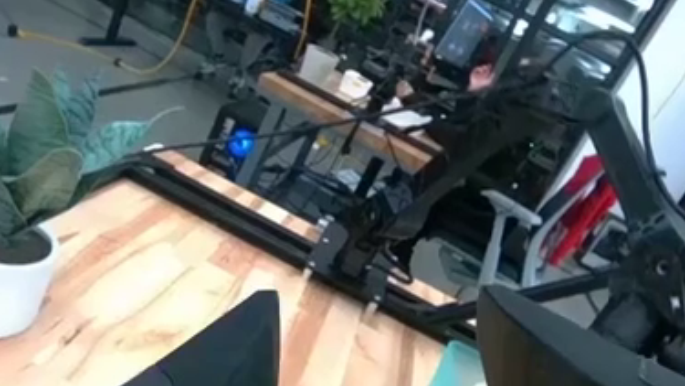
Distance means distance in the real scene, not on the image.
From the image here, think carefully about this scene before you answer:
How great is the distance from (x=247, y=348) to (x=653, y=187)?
2.038 ft

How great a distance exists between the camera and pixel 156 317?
0.626 m

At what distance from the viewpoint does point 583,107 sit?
25.94 inches

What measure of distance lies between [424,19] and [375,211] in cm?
310.2

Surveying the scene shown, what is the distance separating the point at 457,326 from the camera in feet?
2.997

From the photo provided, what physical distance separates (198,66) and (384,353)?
13.569ft

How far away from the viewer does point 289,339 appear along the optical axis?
2.325 feet

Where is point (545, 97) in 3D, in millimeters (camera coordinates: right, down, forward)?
(229, -107, 682)

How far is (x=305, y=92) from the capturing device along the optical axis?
7.200 ft

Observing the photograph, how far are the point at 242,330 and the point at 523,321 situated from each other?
41 mm

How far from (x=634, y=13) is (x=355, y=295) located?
14.318ft

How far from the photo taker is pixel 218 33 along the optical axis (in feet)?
14.239

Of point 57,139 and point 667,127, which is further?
point 667,127

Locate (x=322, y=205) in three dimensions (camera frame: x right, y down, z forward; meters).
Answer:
(-0.106, 0.066, 2.983)

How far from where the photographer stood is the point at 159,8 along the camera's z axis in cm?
449.3

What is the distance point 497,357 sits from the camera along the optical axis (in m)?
0.095

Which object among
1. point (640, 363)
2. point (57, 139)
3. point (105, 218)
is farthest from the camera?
point (105, 218)

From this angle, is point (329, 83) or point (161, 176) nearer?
point (161, 176)

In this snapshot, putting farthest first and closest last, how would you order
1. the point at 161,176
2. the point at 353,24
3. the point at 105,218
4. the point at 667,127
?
the point at 667,127, the point at 353,24, the point at 161,176, the point at 105,218

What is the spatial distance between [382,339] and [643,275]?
0.355m

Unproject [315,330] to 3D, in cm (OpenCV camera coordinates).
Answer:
(-3.6, 17.6, 75.3)

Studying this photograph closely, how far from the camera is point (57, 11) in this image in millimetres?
4544

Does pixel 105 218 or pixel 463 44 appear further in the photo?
pixel 463 44
